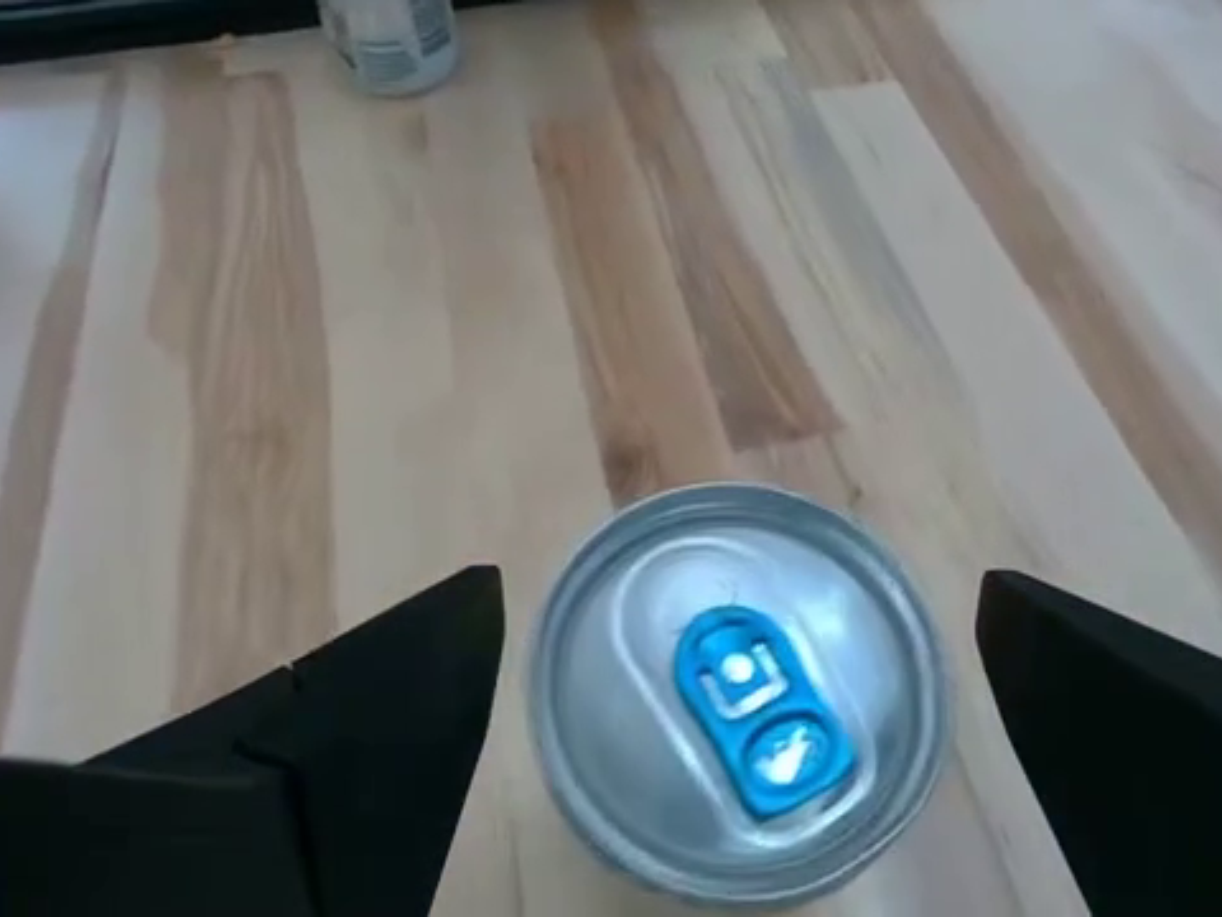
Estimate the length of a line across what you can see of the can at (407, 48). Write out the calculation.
Actual size ≈ 5.2 cm
Endpoints: (334, 48), (456, 48)
Apparent size = 456 - 334 = 122 px
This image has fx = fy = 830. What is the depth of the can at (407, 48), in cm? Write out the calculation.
Depth = focal length * actual size / apparent size = 830 * 5.2 / 122 = 35.4 cm
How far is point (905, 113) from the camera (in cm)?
37.2
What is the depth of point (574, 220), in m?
0.34
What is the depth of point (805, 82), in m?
0.38
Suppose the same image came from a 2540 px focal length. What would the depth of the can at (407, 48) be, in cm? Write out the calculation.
Depth = focal length * actual size / apparent size = 2540 * 5.2 / 122 = 108.3 cm
